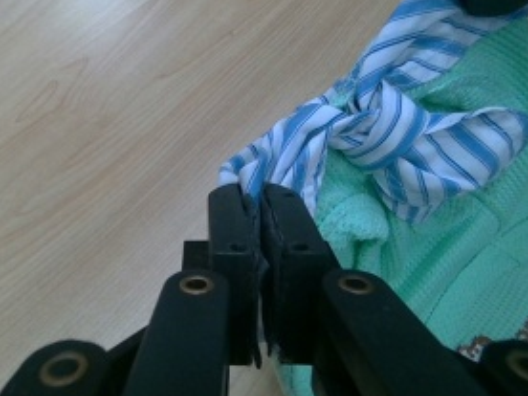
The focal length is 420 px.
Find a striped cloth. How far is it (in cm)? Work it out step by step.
Position in the image: (431, 154)
Endpoints: (356, 66), (472, 188)
Apparent size = √((472 − 356)² + (188 − 66)²) = 168 px
True size ≈ 4.4 cm
Depth = focal length × true size ÷ apparent size = 420 × 4.4 ÷ 168 = 11.0 cm
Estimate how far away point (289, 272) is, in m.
0.073
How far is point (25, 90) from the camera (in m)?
0.260
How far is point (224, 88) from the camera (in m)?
0.254
